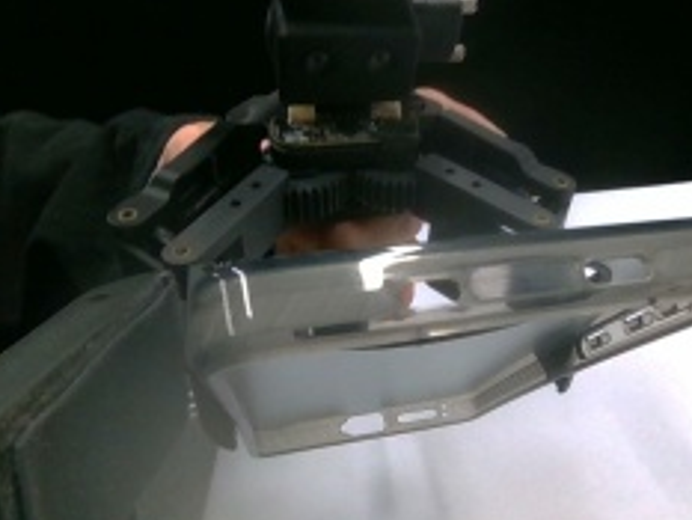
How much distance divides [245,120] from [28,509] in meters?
0.166

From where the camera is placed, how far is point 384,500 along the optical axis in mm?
266

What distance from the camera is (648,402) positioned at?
293mm

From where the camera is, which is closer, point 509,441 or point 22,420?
point 22,420

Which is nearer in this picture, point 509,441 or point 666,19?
point 509,441

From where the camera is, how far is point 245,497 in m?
0.281

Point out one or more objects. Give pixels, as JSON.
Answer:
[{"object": "phone case", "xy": [470, 328]}]

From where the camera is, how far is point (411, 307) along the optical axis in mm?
75

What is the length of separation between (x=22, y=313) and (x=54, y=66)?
2.449 feet

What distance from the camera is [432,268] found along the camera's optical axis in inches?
2.94

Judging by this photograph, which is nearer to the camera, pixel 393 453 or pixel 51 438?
pixel 51 438

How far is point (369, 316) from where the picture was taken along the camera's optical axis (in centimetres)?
7.5

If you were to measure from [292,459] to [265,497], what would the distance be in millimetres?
22

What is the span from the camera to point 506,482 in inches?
10.39

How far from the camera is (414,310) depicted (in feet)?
0.246

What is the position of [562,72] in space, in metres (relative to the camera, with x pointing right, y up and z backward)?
(0.386, 0.333, -1.103)

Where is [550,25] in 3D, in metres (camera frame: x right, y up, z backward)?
(0.352, 0.403, -1.064)

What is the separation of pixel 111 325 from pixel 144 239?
111 mm
